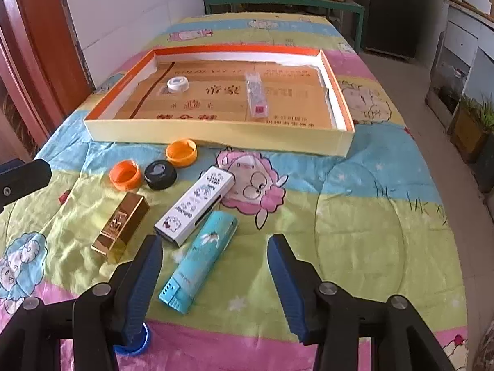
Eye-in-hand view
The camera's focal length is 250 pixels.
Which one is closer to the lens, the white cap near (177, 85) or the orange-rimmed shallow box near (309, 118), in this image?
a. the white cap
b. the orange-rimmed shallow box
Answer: b
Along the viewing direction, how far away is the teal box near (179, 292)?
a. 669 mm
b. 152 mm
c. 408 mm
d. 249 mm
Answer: b
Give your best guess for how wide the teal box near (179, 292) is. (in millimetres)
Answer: 20 mm
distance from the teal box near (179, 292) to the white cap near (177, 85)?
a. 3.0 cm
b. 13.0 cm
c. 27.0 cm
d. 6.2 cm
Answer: c
